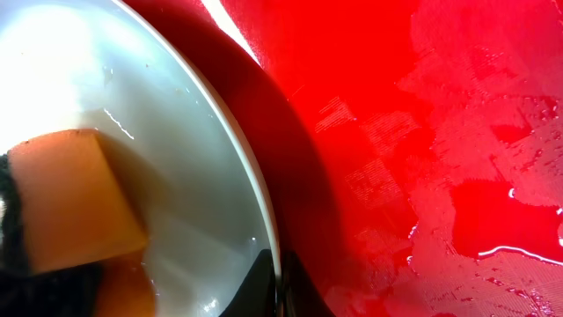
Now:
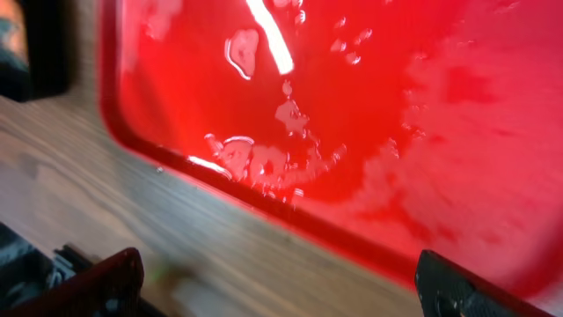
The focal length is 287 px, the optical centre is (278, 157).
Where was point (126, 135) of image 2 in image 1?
out of view
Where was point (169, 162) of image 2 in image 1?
out of view
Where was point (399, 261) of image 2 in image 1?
out of view
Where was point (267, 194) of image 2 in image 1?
out of view
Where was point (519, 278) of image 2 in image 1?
out of view
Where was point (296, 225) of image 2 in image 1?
out of view
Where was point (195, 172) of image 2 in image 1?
out of view
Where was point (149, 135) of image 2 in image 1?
out of view
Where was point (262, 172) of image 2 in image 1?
out of view
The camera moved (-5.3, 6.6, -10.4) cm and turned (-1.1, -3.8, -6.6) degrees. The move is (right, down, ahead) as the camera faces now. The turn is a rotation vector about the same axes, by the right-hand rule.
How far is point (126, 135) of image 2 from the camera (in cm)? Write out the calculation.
Match in image 1: out of view, so can't triangulate
Depth ≈ 30.5 cm
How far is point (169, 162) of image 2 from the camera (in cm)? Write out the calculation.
Match in image 1: out of view, so can't triangulate
Depth ≈ 28.4 cm
